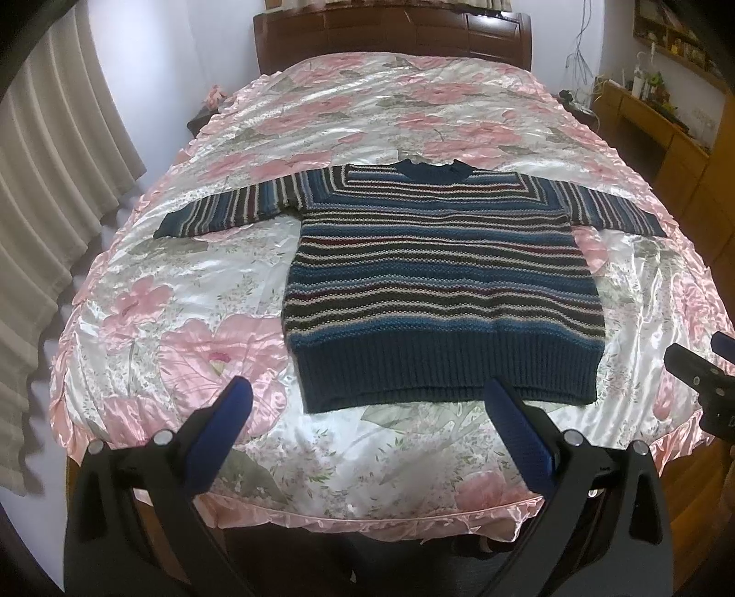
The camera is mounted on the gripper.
What's the spatial distance between the floral bedspread at [183, 294] and the striped sweater at [441, 285]?
Answer: 41.6 cm.
camera to the striped sweater at [441, 285] distance pls
Answer: 39.9 cm.
the bed at [367, 510] vs pixel [580, 352], which is further away
Answer: Pixel [580, 352].
How much distance lies between pixel [328, 118] and the bed at [367, 510], point to point?
Answer: 103.7 cm.
please estimate depth for the floral bedspread at [183, 294]
Answer: 40.3 cm.
